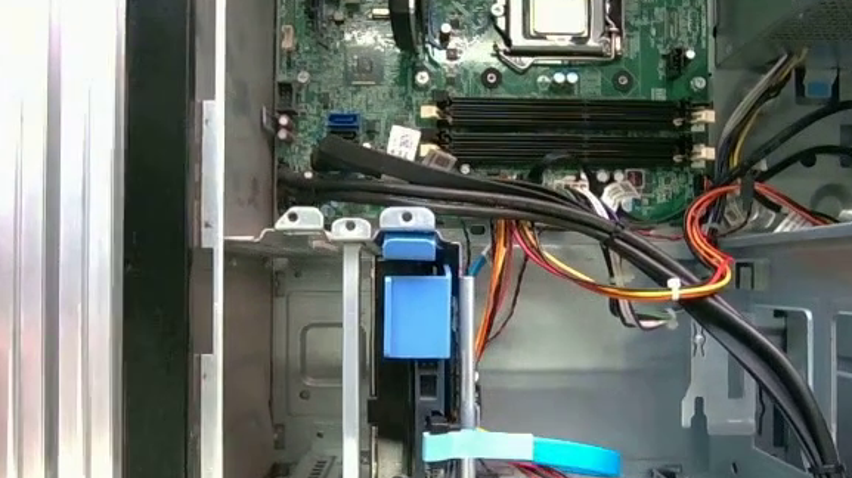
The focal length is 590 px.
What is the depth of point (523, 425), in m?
0.34
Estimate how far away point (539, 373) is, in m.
0.34
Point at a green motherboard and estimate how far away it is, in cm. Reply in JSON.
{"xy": [340, 61], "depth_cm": 32.5}
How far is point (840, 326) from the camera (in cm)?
28.9
